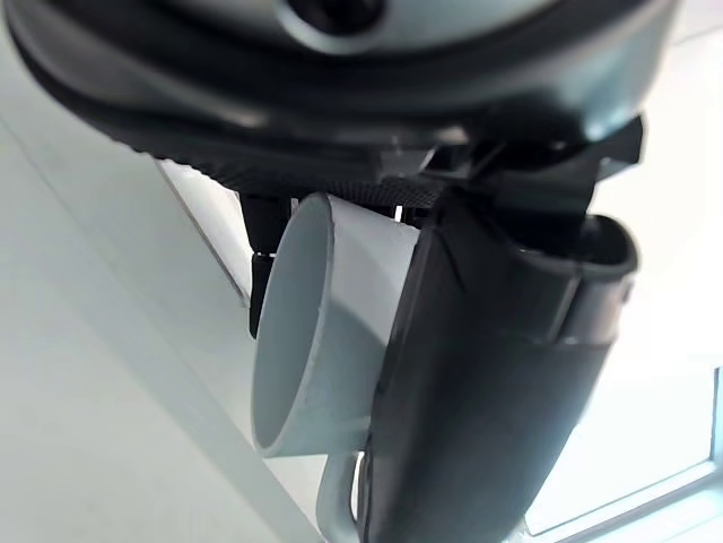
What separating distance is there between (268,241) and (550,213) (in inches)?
4.69

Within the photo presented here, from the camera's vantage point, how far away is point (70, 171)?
0.155m

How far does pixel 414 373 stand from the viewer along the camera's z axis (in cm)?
6.4

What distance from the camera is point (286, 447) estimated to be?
0.092m

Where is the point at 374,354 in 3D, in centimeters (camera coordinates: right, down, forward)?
(-0.1, 1.8, 8.7)

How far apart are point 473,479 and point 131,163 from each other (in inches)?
7.22

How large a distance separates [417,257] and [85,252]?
182mm

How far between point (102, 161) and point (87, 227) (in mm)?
34

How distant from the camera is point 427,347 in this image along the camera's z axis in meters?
0.060

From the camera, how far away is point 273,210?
140mm

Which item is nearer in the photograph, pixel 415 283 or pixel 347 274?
pixel 415 283

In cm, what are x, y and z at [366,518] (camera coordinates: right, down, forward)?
(-0.3, 5.9, 8.6)

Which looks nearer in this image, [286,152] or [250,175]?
[286,152]

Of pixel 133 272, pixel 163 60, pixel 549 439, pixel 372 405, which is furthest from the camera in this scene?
pixel 133 272

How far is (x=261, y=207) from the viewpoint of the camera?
138 mm

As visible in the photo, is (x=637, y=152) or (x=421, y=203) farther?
(x=421, y=203)

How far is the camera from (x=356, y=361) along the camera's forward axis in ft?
0.282

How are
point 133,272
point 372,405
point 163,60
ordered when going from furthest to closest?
point 133,272, point 372,405, point 163,60

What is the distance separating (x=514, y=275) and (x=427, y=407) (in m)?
0.029

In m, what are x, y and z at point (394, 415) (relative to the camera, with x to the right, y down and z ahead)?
(0.004, 0.027, 0.070)

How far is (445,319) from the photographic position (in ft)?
0.187

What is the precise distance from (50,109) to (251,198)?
9.9cm

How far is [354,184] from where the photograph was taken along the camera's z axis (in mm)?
99
